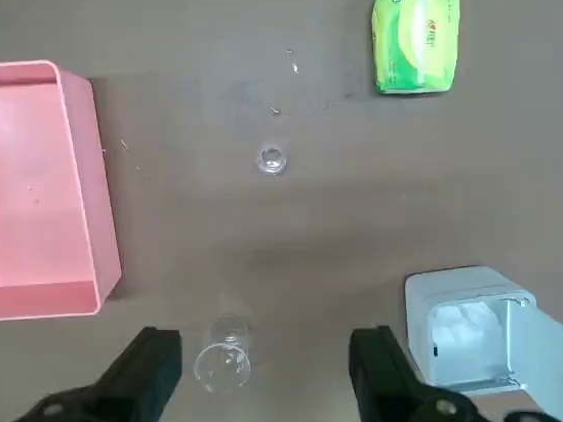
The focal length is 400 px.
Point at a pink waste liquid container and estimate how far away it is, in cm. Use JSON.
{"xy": [23, 198], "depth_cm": 58.6}
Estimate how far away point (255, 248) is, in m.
0.616
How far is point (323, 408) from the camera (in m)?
0.683
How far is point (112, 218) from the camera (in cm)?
59.1
